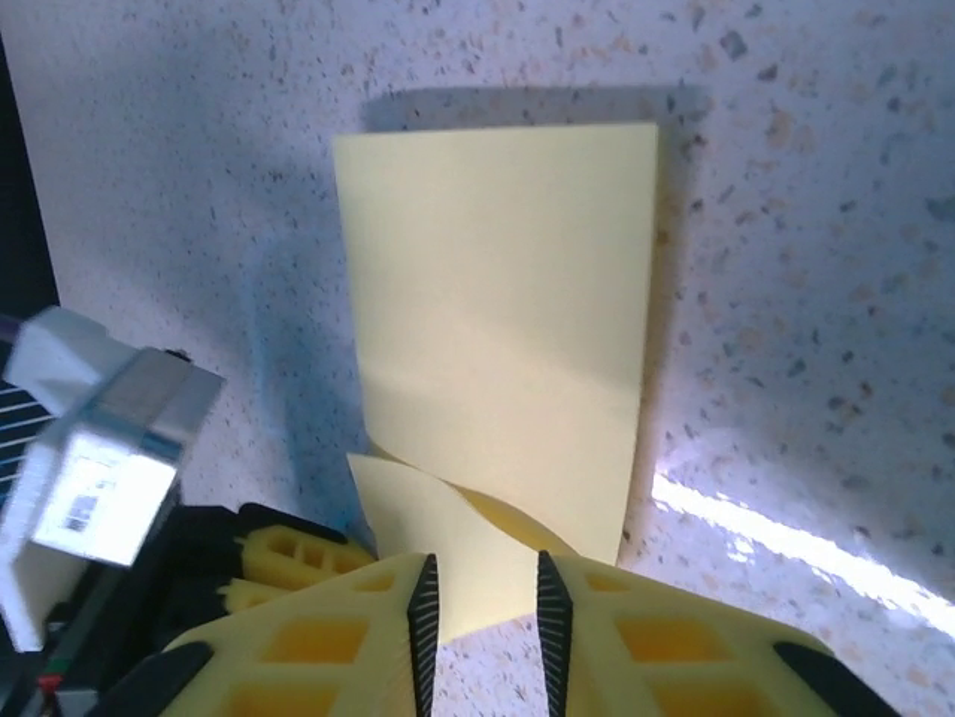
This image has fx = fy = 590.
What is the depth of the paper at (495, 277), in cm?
14.7
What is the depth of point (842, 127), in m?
0.09
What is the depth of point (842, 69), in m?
0.08
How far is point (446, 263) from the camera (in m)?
0.15
